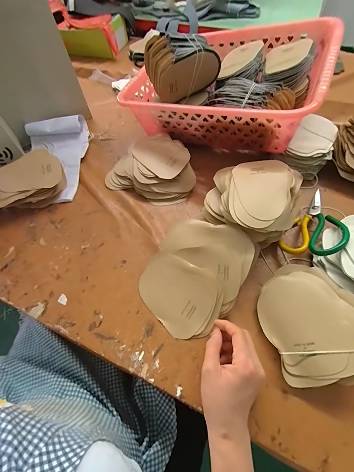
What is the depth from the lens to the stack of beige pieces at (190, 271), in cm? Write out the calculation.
Edges: (239, 229), (172, 336)
Actual size across the view ~ 21.6 cm
Apparent size = sqrt((239 - 172)**2 + (336 - 229)**2) = 126 px
Focal length ~ 230 px
Distance from the camera = focal length * actual size / apparent size = 230 * 21.6 / 126 = 39.4 cm
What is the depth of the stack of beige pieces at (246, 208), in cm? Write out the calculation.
Edges: (214, 175), (296, 216)
Actual size across the view ~ 16.9 cm
Apparent size = sqrt((296 - 214)**2 + (216 - 175)**2) = 92 px
Distance from the camera = focal length * actual size / apparent size = 230 * 16.9 / 92 = 42.2 cm
